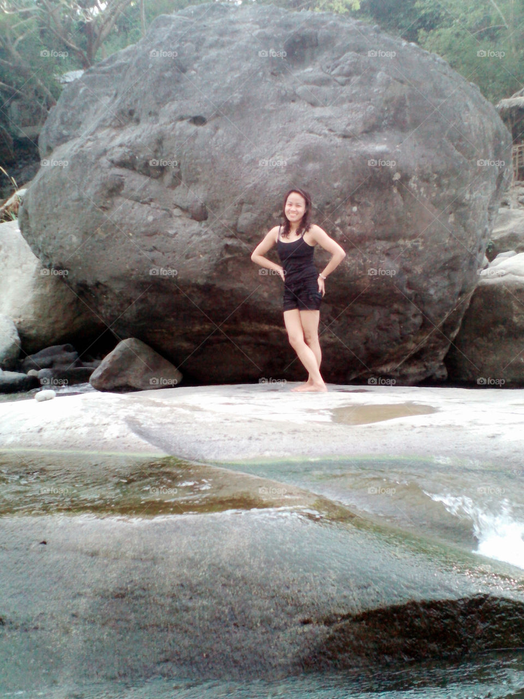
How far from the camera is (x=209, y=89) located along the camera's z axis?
5414 millimetres

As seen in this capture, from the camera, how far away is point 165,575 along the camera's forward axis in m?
1.79

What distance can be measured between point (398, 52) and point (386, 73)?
360mm

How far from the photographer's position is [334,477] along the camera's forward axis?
247 centimetres

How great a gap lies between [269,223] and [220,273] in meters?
0.62

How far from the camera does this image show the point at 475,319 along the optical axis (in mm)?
5973

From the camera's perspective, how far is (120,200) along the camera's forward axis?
5504mm

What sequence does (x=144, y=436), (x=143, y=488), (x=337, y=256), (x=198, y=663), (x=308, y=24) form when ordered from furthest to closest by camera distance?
(x=308, y=24)
(x=337, y=256)
(x=144, y=436)
(x=143, y=488)
(x=198, y=663)

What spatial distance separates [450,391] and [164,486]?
3255 millimetres

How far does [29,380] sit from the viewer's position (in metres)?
5.97

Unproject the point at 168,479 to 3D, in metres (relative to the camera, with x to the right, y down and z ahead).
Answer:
(-0.37, 0.51, 2.37)

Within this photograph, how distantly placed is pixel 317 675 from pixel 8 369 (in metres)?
5.76

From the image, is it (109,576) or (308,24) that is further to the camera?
(308,24)

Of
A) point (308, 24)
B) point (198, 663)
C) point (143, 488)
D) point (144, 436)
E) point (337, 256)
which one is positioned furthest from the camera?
point (308, 24)

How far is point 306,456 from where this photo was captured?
2.67 m

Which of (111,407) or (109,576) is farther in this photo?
(111,407)

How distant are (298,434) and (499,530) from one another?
3.32 ft

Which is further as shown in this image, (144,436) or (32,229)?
(32,229)

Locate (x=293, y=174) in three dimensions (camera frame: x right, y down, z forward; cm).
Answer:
(27, -146, 502)

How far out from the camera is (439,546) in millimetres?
1972

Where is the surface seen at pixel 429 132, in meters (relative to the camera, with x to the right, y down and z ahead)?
(1.46, -1.89, 5.24)

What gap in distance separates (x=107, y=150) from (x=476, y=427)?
4.31m

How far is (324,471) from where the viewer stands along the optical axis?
254 cm
